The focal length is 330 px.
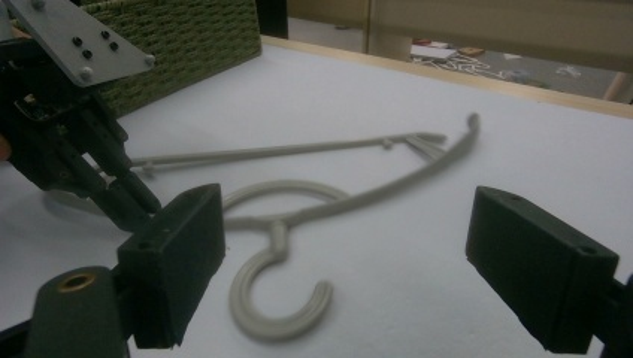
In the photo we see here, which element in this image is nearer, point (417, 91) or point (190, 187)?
point (190, 187)

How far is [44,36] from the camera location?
17.5 cm

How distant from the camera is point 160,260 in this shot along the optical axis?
6.3 cm

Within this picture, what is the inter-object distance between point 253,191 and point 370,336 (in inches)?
5.67

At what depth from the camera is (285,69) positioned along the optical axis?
0.459 m

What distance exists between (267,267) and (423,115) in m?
0.236

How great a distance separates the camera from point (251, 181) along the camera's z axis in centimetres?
28.1

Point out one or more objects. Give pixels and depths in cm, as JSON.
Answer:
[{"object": "basket", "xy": [185, 29], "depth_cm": 42.0}]

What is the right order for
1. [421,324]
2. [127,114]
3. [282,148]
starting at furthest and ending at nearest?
[127,114], [282,148], [421,324]

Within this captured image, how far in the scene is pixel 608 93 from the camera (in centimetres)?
40.8

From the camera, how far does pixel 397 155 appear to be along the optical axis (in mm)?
299

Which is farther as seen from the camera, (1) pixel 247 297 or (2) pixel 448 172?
(2) pixel 448 172

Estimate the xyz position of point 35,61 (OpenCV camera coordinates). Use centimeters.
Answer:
(-16.6, -6.9, 19.1)

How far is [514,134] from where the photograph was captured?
12.37 inches

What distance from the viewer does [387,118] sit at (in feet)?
1.138

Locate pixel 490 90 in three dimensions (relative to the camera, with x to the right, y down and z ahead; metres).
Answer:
(0.208, -0.106, 0.386)

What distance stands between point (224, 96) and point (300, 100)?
0.324 feet

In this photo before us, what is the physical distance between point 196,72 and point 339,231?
0.336 metres
